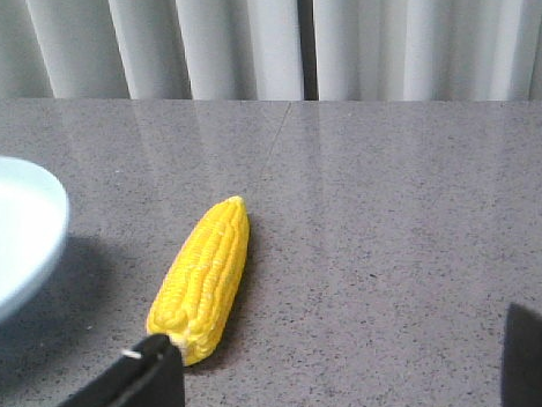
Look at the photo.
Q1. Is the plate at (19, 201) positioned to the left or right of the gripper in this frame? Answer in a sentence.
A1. With respect to the fingers, the plate at (19, 201) is located on the left.

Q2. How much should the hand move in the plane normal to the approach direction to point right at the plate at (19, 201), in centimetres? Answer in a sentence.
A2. To center the plate at (19, 201) on the tool axis, the gripper moves 26.5cm to the left and 8.5cm down.

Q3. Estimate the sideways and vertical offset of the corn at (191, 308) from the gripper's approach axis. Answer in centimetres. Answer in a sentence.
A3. To line the gripper up with the corn at (191, 308) in its own frame, it should move 9.4cm to the left and 10.9cm down.

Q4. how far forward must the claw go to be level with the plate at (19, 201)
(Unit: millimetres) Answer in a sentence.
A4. In the gripper's forward direction, the gap from the tips to the plate at (19, 201) measures 345mm.

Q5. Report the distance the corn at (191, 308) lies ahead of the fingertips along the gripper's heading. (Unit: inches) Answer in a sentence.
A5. To be level with the corn at (191, 308), the gripper must still advance 8.4in.

